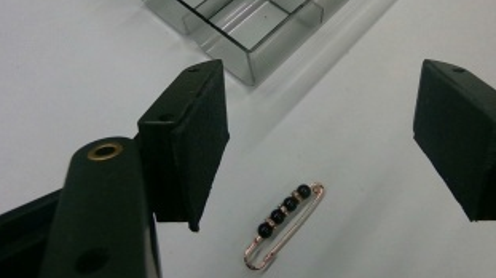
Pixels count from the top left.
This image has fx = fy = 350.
What's the minimum gripper opening that fits around the beaded pin in centimeters? Answer in JSON. -> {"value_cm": 1.5}
Length of the beaded pin (longest side) in centimeters? Answer in JSON. -> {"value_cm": 5.4}
Guess how far the beaded pin is from the lens. In centimeters, please. Answer in JSON. -> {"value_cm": 18.4}
